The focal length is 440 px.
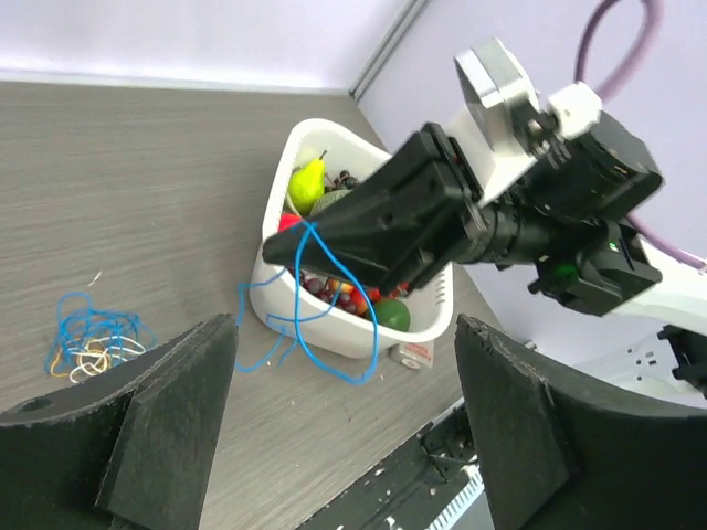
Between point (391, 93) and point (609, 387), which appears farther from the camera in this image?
point (391, 93)

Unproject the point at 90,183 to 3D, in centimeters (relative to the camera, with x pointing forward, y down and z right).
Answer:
(58.4, -11.4, -35.9)

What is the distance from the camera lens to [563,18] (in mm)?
737

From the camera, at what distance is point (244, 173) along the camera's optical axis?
742 mm

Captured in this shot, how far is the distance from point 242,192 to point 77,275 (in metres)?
0.283

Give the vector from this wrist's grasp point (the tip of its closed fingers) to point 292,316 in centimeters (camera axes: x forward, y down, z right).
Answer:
(40.2, 4.4, -7.6)

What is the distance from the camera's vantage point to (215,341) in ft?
0.406

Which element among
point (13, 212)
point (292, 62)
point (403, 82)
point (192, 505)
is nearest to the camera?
point (192, 505)

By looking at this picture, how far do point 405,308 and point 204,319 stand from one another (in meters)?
0.282

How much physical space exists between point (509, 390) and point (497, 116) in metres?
0.153

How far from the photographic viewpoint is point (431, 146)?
246mm

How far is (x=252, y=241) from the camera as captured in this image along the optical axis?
678 mm

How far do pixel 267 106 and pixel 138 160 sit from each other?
0.315 meters

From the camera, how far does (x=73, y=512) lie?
6.4 cm

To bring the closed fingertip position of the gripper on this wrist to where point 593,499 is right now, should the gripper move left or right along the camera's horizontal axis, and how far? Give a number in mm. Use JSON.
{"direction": "right", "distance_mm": 41}

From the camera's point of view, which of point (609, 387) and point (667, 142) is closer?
point (609, 387)

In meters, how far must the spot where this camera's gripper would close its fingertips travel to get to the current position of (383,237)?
0.119

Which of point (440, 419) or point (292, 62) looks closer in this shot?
point (440, 419)

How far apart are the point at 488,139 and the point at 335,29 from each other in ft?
2.585

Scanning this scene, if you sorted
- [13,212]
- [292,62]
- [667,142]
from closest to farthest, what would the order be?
[13,212] → [667,142] → [292,62]

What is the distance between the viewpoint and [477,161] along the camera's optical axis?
0.242 metres

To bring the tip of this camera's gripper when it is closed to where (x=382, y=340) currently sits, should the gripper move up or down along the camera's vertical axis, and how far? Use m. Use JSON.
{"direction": "down", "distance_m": 0.077}

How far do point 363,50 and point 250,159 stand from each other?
1.407 feet

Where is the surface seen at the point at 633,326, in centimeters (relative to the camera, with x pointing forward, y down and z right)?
(77.2, 10.6, 50.1)

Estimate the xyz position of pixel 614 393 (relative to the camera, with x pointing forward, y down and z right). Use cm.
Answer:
(7.6, 2.2, 4.6)

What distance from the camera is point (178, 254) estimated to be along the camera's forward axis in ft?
1.967

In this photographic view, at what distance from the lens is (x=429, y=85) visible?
95.2 cm
